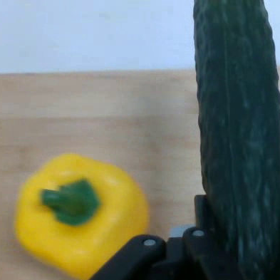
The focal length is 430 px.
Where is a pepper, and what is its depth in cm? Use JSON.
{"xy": [81, 214], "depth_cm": 27.0}
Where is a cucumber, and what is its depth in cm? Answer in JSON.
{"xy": [238, 136], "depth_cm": 16.4}
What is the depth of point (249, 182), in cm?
16.0
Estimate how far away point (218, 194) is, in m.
0.163
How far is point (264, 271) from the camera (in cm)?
15.3
